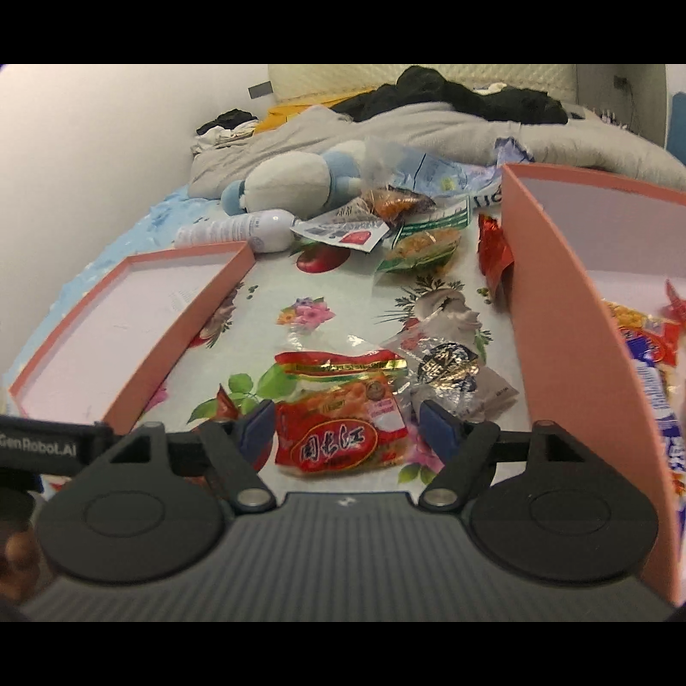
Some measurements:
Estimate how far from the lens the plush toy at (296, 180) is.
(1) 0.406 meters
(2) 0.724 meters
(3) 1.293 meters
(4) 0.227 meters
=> 1
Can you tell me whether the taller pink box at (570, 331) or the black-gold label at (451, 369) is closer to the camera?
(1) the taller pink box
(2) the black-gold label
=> 1
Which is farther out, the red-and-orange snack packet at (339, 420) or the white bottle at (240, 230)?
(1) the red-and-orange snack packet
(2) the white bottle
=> 2
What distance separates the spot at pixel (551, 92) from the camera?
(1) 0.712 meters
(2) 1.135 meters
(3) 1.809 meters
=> 2
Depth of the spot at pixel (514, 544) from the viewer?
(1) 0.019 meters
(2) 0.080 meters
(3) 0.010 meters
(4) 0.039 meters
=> 4
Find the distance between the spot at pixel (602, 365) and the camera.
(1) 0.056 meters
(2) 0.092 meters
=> 2
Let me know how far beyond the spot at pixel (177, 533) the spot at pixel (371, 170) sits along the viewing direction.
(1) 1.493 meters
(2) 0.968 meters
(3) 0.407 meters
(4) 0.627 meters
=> 3
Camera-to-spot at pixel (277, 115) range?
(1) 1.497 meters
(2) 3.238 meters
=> 1
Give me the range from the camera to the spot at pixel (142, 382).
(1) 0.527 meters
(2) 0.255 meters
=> 2
